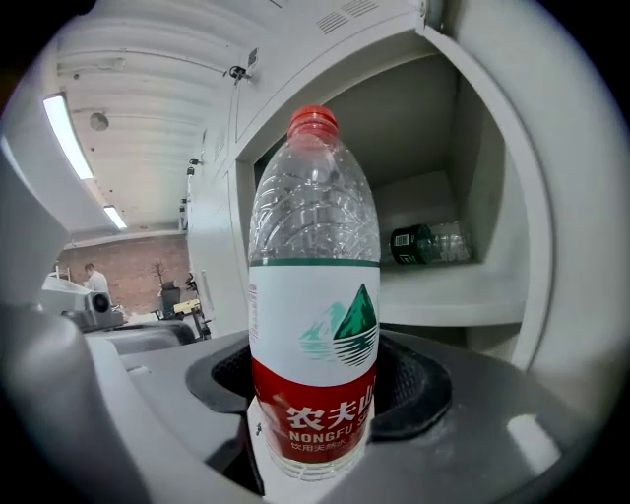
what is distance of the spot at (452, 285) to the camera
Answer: About 0.133 m.
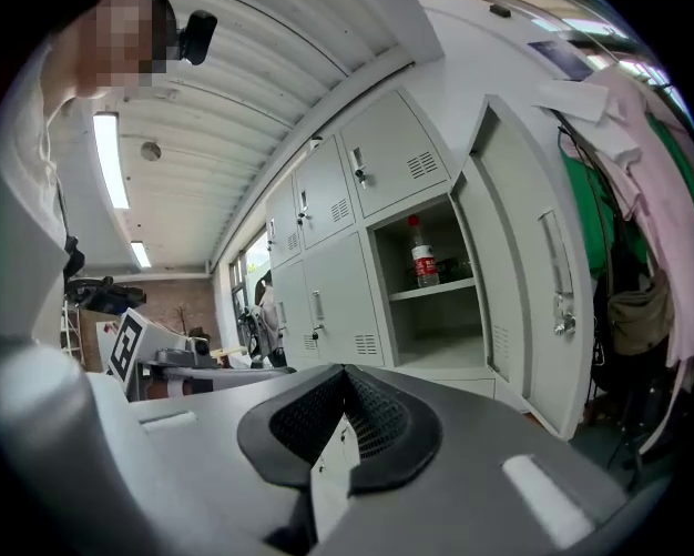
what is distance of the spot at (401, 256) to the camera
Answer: About 0.676 m.
